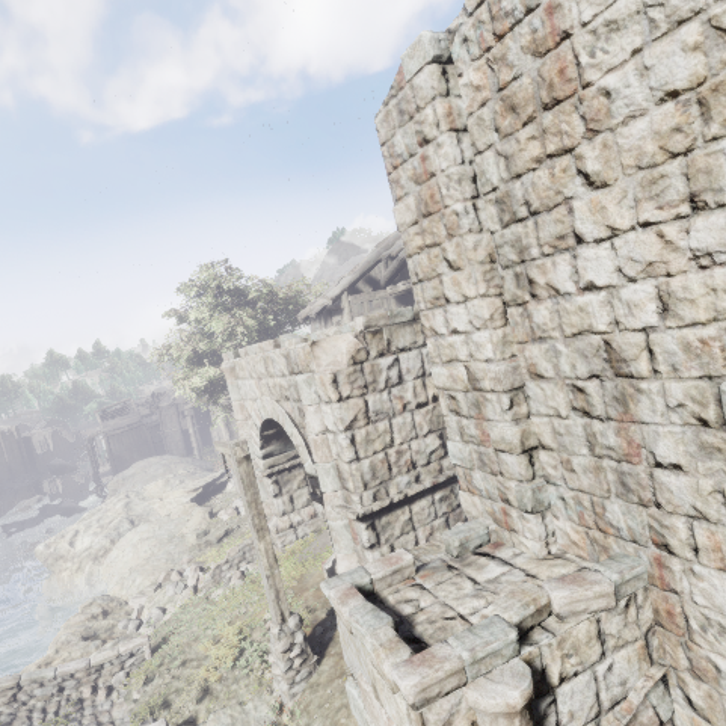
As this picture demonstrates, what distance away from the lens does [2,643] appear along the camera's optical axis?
19968mm

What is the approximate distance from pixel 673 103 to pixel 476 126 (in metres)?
2.06

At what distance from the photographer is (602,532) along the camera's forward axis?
5.03 m

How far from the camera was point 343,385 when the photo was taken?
9512 mm

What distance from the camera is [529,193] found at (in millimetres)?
4892

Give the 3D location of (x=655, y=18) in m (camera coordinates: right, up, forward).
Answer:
(2.06, 2.42, 3.60)

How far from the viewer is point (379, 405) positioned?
9.90 metres

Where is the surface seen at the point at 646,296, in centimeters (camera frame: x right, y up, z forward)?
(234, 54, 409)

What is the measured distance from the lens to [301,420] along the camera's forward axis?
11.1 meters

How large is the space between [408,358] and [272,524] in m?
7.55

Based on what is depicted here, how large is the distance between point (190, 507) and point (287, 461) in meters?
11.3

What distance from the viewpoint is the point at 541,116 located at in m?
4.59

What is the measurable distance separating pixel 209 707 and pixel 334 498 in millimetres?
5065

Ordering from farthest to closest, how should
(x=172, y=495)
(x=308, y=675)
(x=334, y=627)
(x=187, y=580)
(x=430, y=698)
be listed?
1. (x=172, y=495)
2. (x=187, y=580)
3. (x=334, y=627)
4. (x=308, y=675)
5. (x=430, y=698)

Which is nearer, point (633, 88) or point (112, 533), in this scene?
point (633, 88)

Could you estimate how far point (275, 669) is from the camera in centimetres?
883

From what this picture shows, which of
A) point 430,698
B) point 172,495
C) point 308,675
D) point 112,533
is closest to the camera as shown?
point 430,698

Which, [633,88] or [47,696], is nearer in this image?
[633,88]

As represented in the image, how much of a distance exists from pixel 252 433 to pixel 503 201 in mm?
10957

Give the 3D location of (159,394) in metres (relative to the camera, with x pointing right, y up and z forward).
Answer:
(-30.02, -4.83, 69.97)

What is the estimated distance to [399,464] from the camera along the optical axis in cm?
1007

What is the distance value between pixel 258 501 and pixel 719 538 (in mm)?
6915

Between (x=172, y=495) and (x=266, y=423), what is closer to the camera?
(x=266, y=423)
